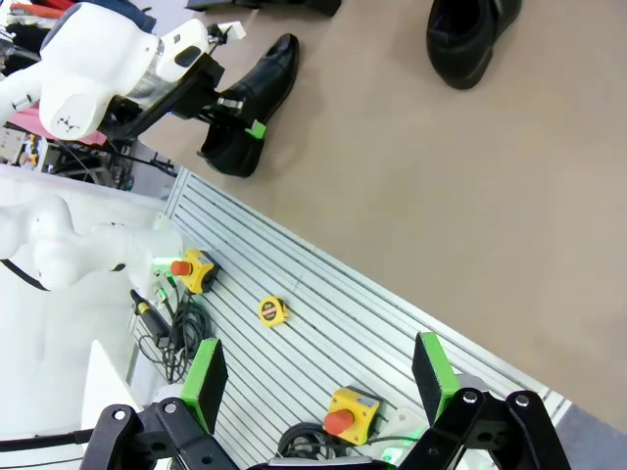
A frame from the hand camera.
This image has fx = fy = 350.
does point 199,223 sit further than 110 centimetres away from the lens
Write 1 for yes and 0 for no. 0
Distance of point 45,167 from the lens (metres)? I'd estimate 2.658 metres.
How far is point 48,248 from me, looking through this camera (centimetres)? It's about 57.9 centimetres away.
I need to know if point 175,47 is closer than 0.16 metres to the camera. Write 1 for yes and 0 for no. 0
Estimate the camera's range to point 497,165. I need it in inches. That's 15.1 inches.
